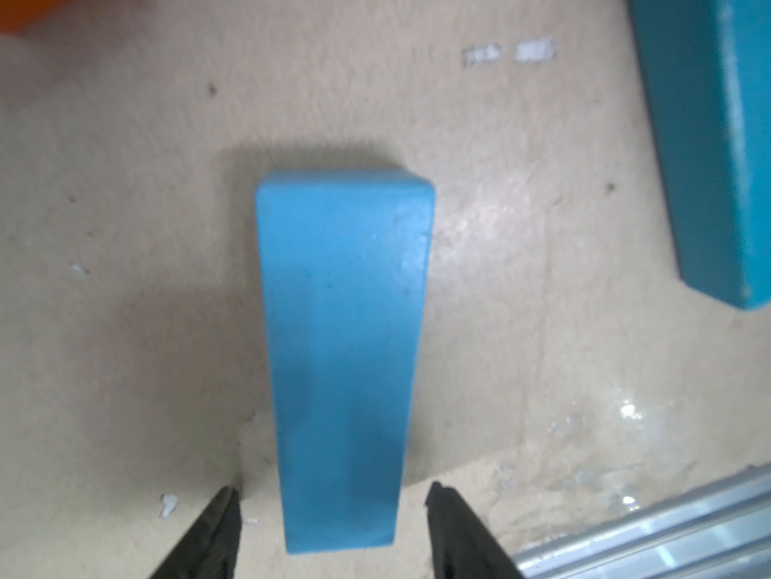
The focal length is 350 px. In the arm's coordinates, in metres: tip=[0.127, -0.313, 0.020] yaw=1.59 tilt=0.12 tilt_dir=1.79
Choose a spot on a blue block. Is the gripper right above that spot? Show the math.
Blue block: at (751, 69)
Going straight down, the gripper lands at: (344, 507)
Gap right in the image ≈ 0.058 m
Gap up in the image ≈ 0.094 m
Image right, in the arm's axes = (cos(yaw), sin(yaw)) = (cos(1.59), sin(1.59)) = (-0.019, 1.000)
Image up, in the arm's axes = (-sin(yaw), cos(yaw)) = (-1.000, -0.019)
Move = gap right × image right + gap up × image up = 0.058 × (-0.019, 1.000) + 0.094 × (-1.000, -0.019) = (-0.095, 0.056) m
Target = tip + move = (0.127, -0.313) + (-0.095, 0.056) = (0.032, -0.257) m
Distance to move = √((-0.095)² + 0.056²) = 0.110 m
Lined up (within 0.02 m)? 0.110 ≥ 0.02, so no
